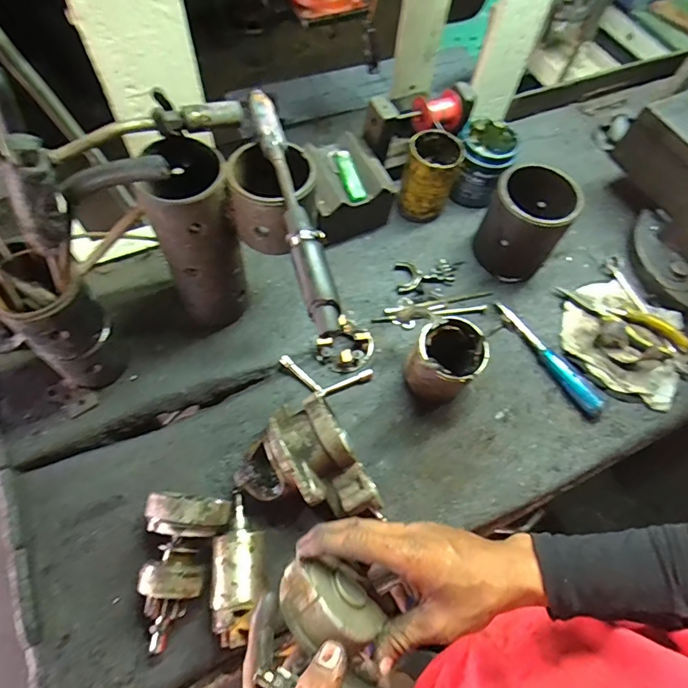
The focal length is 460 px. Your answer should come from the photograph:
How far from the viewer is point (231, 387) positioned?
61.1 cm

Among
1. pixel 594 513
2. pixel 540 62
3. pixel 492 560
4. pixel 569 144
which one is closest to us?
pixel 492 560

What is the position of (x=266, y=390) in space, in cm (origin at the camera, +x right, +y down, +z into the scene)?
(-10.1, 6.0, 59.9)

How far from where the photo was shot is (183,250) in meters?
0.49

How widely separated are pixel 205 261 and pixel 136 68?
319 millimetres

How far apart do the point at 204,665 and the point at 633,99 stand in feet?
4.20

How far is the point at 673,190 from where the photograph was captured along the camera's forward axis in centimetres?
68.9

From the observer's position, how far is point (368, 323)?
2.136 feet

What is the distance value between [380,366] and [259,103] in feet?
1.13

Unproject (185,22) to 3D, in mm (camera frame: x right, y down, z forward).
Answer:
(-208, -422, 605)

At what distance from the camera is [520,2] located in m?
0.81

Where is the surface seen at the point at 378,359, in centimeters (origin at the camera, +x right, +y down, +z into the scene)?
(4.7, 2.1, 63.1)

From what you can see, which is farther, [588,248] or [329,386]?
[588,248]

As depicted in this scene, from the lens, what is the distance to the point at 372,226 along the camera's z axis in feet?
2.36

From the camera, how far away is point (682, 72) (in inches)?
36.48

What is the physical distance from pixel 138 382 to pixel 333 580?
0.36 metres

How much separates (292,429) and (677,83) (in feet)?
3.54

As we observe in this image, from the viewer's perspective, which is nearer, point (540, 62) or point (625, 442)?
point (625, 442)

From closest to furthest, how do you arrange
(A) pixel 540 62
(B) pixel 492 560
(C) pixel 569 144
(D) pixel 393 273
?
(B) pixel 492 560 < (D) pixel 393 273 < (C) pixel 569 144 < (A) pixel 540 62

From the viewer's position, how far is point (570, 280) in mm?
715

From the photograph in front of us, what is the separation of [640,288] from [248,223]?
593mm

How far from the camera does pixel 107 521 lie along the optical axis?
51.9cm

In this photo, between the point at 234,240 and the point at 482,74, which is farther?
the point at 482,74
